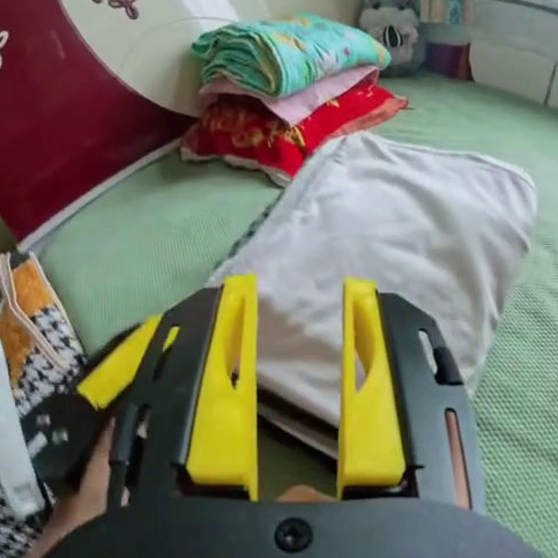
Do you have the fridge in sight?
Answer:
No
